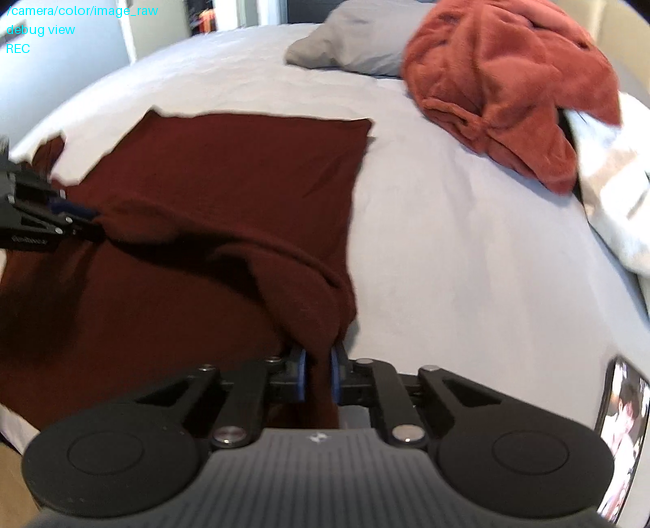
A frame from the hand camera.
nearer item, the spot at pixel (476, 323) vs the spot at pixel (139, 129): The spot at pixel (476, 323)
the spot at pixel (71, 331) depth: 6.1 inches
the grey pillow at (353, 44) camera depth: 20.2 inches
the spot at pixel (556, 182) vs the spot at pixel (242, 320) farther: The spot at pixel (556, 182)
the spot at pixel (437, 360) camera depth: 7.1 inches
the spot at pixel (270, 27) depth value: 44.1 inches
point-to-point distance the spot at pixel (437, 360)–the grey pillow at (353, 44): 25.3 inches
